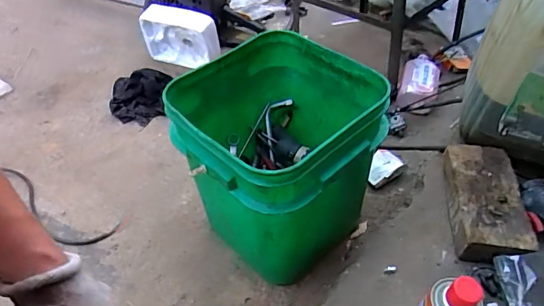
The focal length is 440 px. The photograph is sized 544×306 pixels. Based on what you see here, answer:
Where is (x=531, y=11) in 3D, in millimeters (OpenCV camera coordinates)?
(327, -179, 552)

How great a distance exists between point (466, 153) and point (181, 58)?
2.672 feet

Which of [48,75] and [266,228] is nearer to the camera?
[266,228]

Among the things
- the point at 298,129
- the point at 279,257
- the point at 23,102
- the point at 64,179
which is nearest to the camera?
the point at 279,257

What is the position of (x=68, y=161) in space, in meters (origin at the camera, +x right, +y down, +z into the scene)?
(-0.478, 0.020, 1.029)

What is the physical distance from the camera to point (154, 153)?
39.38 inches

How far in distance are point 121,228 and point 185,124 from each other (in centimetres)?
36.3

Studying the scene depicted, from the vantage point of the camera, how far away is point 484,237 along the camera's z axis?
623 millimetres

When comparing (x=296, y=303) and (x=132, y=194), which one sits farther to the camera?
(x=132, y=194)

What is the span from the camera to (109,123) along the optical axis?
1.102m

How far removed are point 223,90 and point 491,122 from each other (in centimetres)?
44.4

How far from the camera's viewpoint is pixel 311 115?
32.18 inches

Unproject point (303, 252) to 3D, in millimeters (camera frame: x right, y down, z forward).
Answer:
(55, 172, 759)

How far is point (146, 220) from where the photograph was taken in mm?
885

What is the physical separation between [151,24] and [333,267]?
0.773m

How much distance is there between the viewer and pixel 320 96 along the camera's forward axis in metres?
0.769

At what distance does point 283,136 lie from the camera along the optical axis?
2.739 ft

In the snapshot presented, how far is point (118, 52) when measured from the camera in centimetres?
123.9

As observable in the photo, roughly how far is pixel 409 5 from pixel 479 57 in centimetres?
52.2

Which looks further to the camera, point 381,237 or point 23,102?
point 23,102

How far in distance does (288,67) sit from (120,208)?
0.456 meters

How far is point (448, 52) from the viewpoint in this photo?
1.062 m

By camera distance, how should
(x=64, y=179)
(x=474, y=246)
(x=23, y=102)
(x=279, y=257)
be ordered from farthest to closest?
1. (x=23, y=102)
2. (x=64, y=179)
3. (x=279, y=257)
4. (x=474, y=246)
